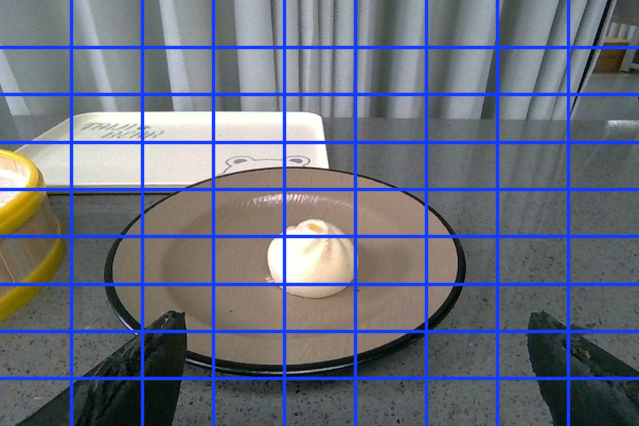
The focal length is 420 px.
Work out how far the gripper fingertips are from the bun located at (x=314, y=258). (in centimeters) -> 15.1cm
